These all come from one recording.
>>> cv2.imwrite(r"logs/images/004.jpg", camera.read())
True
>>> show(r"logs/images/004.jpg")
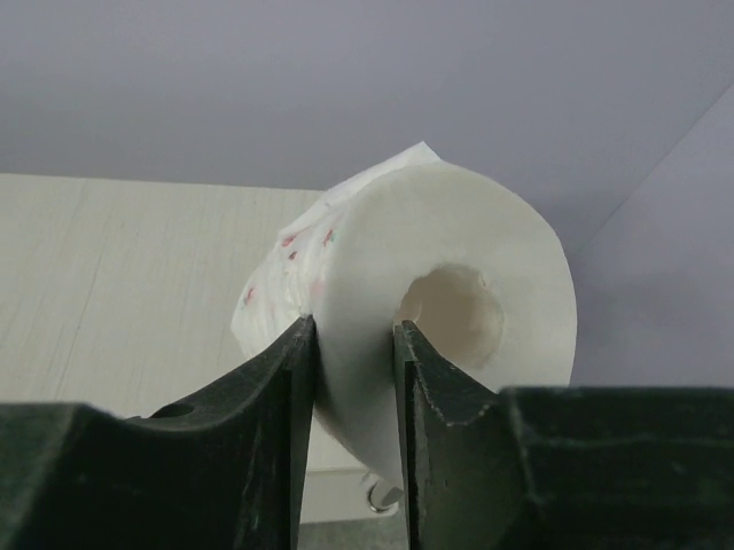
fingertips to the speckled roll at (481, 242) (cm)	4.9
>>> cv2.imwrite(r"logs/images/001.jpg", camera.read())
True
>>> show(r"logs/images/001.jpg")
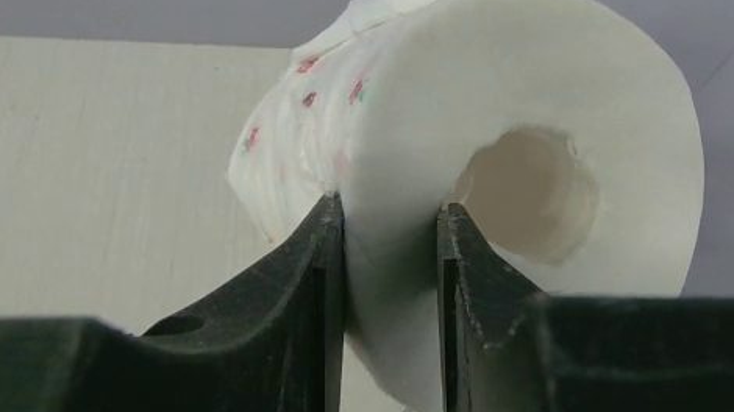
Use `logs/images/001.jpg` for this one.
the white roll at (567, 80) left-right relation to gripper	right
